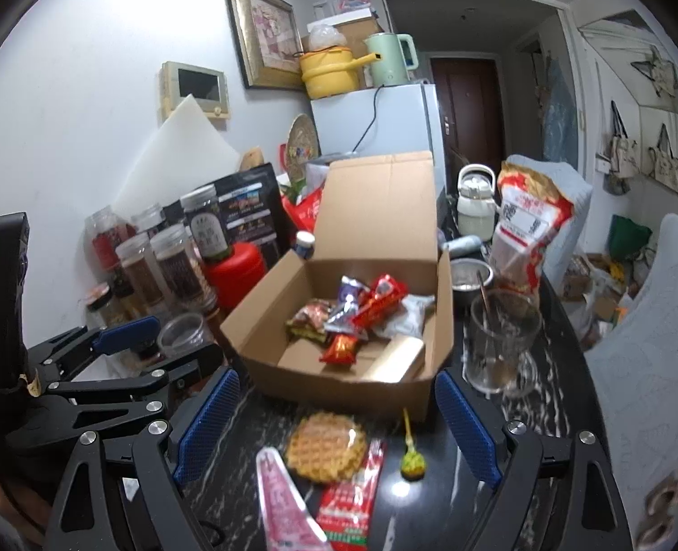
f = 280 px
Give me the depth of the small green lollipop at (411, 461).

9.0 in

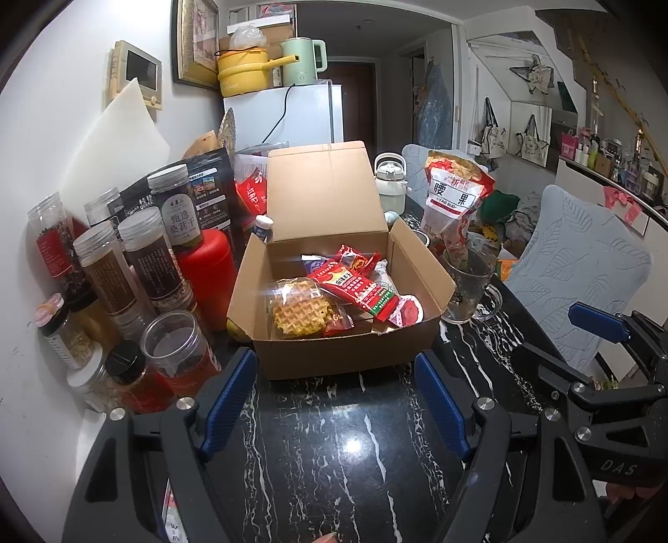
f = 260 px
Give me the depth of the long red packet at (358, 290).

14.6 in

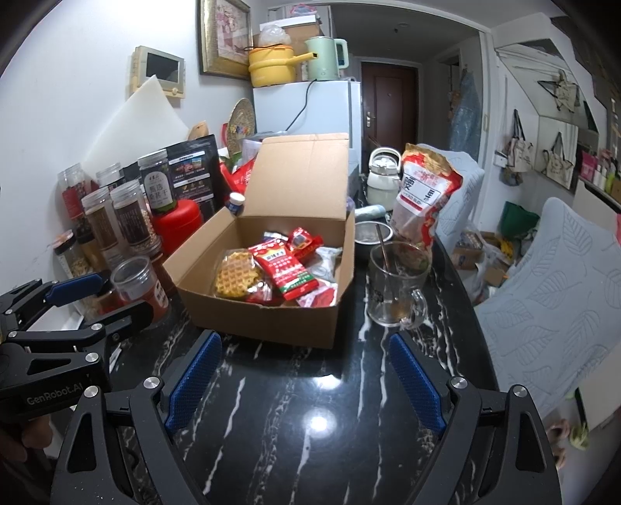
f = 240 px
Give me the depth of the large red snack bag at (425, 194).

15.5 in

